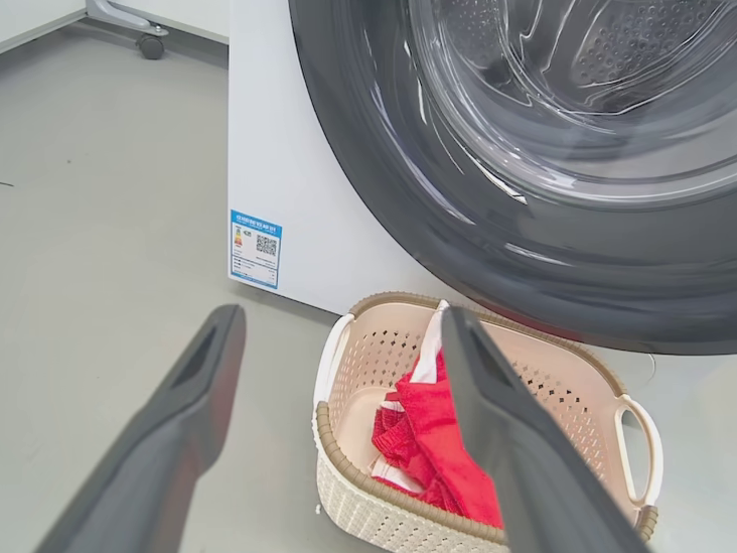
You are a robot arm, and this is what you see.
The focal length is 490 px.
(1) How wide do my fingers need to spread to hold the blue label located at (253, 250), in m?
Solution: About 0.06 m.
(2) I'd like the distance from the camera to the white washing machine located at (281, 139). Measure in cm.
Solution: Close to 48 cm.
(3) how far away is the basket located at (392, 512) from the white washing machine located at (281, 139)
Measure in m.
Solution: I get 0.33 m.
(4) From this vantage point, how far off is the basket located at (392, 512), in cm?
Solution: Roughly 35 cm from the viewpoint.
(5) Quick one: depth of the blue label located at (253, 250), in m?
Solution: The depth is 0.59 m.
